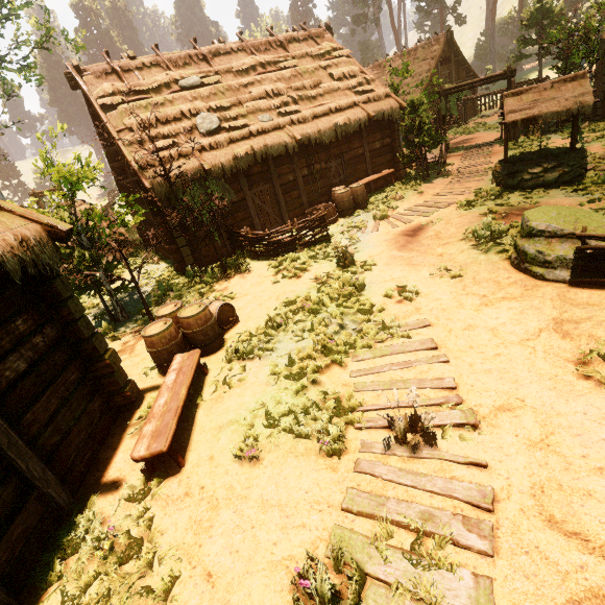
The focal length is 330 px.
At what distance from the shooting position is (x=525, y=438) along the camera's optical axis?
4.13 metres

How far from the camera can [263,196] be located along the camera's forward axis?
13.8 meters

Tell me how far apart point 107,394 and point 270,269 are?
593cm

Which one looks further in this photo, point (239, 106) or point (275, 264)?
point (239, 106)

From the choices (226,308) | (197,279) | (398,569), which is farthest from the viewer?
(197,279)

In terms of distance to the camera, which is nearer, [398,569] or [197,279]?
[398,569]

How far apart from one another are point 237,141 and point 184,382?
10.3 m

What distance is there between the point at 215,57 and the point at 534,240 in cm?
1484

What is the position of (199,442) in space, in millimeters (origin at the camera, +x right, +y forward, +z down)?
(-1548, 5003, 2102)

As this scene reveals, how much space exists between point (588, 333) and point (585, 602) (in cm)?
363

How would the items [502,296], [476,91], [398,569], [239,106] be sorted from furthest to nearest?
[476,91]
[239,106]
[502,296]
[398,569]

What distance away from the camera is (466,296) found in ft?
22.6

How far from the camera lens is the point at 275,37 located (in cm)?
1563

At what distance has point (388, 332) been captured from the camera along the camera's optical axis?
248 inches

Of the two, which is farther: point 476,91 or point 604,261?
point 476,91

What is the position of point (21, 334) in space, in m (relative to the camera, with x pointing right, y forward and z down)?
(-3.93, 4.56, 0.44)

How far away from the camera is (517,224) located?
333 inches

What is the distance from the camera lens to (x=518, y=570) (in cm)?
301

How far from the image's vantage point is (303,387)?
209 inches

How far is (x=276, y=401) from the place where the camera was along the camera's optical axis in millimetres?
5188

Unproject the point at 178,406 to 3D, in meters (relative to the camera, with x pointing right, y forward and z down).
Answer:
(-1.89, 5.08, 1.58)

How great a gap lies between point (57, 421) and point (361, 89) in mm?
16805

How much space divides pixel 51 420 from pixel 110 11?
10071cm
